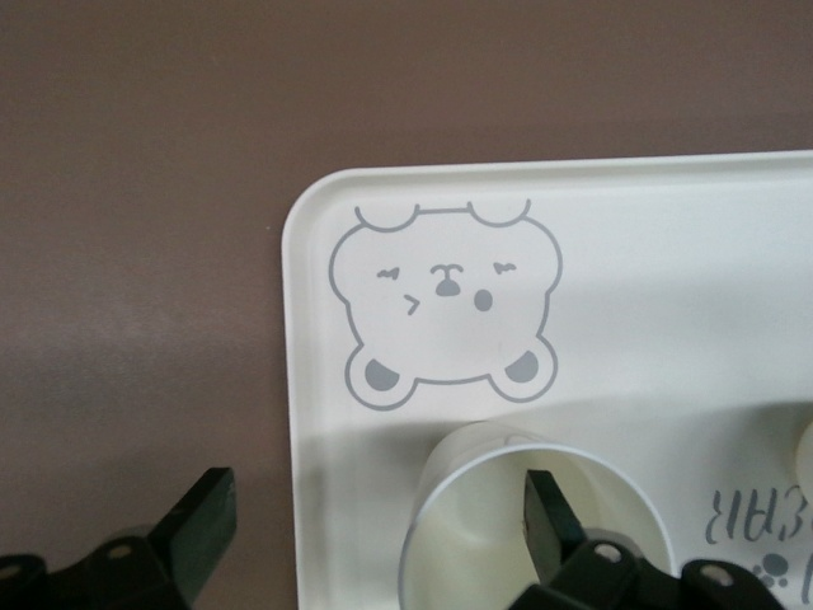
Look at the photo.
- Verify: TCP axis passes within 2 cm of the cup at (x=488, y=507). Write 1 for yes and 0 for no.
- 0
- Determine if the end effector, advanced 8 cm along its pointing direction, would still be short of the cup at (x=488, y=507). Write 1 for yes and 0 for no.
- 0
